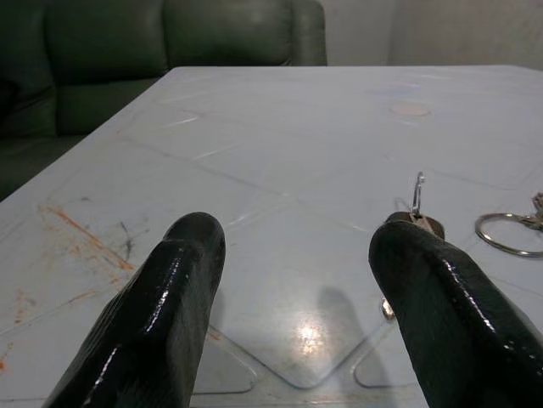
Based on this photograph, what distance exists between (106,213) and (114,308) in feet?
0.72

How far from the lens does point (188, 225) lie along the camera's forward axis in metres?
0.10

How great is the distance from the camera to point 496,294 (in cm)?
6.4

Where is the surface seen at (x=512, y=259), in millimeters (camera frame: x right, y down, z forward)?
(145, 34, 209)

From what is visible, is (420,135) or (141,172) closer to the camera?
(141,172)

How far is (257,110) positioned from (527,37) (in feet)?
2.72

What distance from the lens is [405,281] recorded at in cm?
8.5

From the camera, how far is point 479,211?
255mm

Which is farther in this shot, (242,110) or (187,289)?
(242,110)

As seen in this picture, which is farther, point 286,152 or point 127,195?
point 286,152

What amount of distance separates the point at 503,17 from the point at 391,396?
1.15 meters

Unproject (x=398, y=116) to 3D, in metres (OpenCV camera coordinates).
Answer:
(0.165, -0.117, 0.461)

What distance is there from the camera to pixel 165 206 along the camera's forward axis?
268mm

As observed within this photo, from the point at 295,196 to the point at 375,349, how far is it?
144 millimetres

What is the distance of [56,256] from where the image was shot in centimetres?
21.7

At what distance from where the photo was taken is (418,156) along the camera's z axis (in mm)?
344

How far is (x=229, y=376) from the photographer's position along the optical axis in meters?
0.15

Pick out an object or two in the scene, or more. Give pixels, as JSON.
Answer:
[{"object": "black-headed key", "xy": [416, 217]}]
